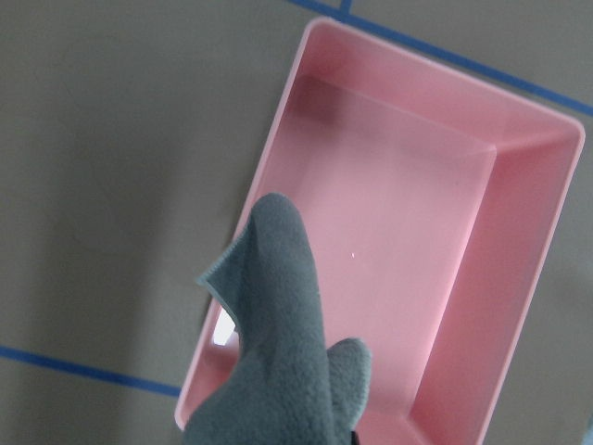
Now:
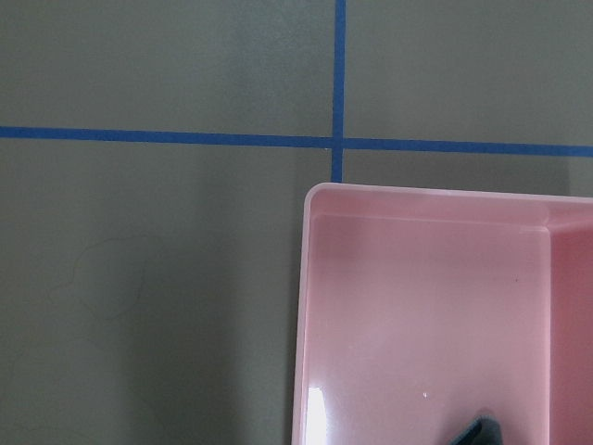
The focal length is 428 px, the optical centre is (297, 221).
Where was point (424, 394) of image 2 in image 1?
[353, 254]
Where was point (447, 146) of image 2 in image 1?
[436, 51]
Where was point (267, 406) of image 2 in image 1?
[215, 228]
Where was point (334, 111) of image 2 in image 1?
out of view
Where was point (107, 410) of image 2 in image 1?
[68, 191]
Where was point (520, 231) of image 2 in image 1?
[473, 143]
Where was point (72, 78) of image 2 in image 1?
out of view
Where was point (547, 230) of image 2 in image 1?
[495, 149]
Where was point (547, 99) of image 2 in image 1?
[531, 38]
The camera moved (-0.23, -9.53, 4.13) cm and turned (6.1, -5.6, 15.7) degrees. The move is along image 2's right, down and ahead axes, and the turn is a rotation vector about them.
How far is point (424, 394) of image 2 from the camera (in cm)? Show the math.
Match in image 1: (353, 254)
Lens distortion: small
Without the rotation = (353, 254) rotated by (-6.1, 5.6, -15.7) degrees = (410, 278)
Parallax in y = 278 - 394 = -116 px
Pixels from centre = 278 - 221 = 57 px
Depth = (focal length * move down - pixels from centre * move ahead) / parallax = (428 * (-9.53) - 57 * 4.13) / (-116) = (-4078.84 - 235.41) / (-116) = -4314.25 / (-116) = 37.2 cm
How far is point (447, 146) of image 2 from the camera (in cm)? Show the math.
Match in image 1: (436, 51)
Lens distortion: small
Without the rotation = (436, 51) rotated by (-6.1, 5.6, -15.7) degrees = (431, 61)
Parallax in y = 61 - 146 = -85 px
Pixels from centre = 61 - 221 = -160 px
Depth = (focal length * move down - pixels from centre * move ahead) / parallax = (428 * (-9.53) - (-160) * 4.13) / (-85) = (-4078.84 - (-660.8)) / (-85) = -3418.04 / (-85) = 40.2 cm
